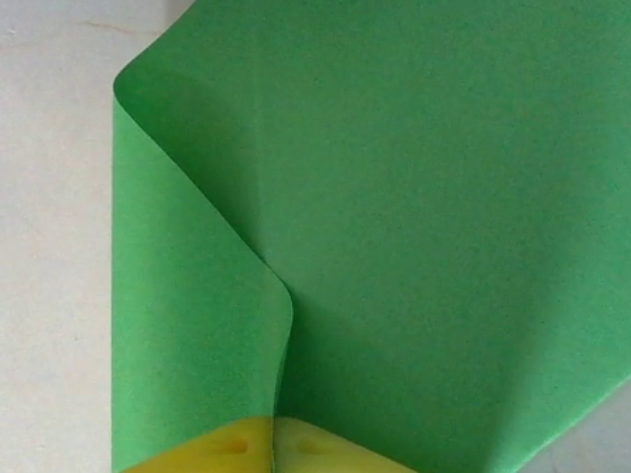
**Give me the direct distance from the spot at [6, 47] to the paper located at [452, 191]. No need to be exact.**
~5 in

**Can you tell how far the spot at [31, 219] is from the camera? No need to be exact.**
~5 in

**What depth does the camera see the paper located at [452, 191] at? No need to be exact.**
~3 in

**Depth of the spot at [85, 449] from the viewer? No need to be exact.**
~5 in

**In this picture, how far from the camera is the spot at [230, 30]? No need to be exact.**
~4 in

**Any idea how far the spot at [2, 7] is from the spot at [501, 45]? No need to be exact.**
~5 in

